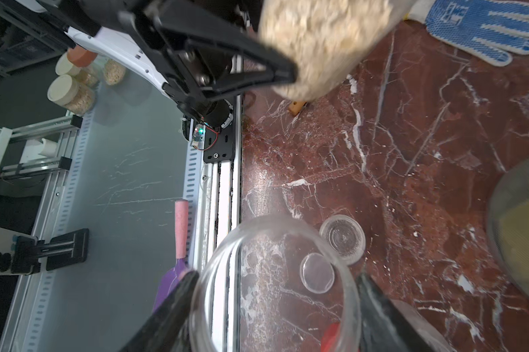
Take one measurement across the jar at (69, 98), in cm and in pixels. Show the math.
Real span ≈ 7.7 cm
Opposite edges: (65, 107), (79, 82)
Apparent span = sqrt((79 - 65)^2 + (107 - 82)^2) = 29 px
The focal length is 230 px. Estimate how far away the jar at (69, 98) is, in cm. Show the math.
Distance = focal length * real span / apparent span = 230 * 7.7 / 29 = 61.1 cm
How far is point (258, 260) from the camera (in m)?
0.401
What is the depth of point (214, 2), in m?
0.157
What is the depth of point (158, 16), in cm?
12.1
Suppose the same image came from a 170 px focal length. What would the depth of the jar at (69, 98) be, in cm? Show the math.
Distance = focal length * real span / apparent span = 170 * 7.7 / 29 = 45.1 cm
